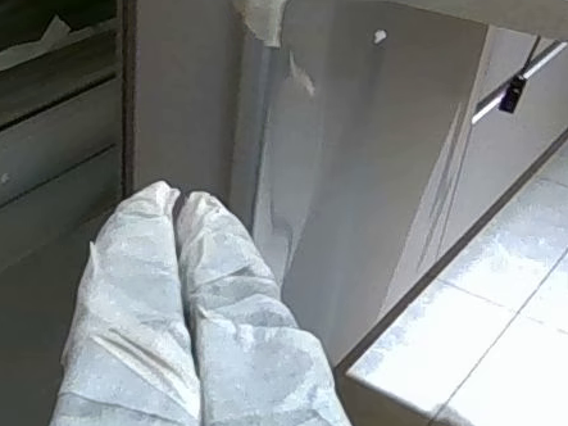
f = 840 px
1. Can you measure point (450, 348) to point (519, 250)? Answer in metres. Answer in a sentence.
Going straight from point (450, 348) to point (519, 250) covers 0.37 metres.
2. distance from point (539, 286) to point (481, 252)? Answer in metres. Answer in a sentence.
From point (539, 286) to point (481, 252) it is 0.14 metres.
3. Distance from camera: which is greater, point (537, 21) or point (519, 250)? Answer in a sentence.
Depth comparison of point (537, 21) and point (519, 250): the farther is point (519, 250).
4. What's the z-distance of point (481, 252) from the camera? Answer in metres. Answer in a sentence.
From the lens, point (481, 252) is about 1.97 metres away.
